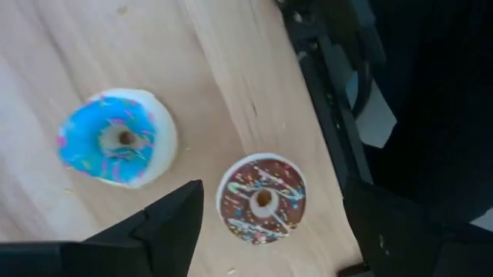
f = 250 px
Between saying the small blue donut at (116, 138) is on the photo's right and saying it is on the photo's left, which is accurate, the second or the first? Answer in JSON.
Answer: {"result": "the second"}
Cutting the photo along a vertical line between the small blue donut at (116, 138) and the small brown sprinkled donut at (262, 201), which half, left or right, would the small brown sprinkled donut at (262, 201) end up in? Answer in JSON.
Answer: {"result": "right"}
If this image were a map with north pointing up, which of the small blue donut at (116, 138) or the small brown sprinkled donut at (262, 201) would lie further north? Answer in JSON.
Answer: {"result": "the small blue donut"}
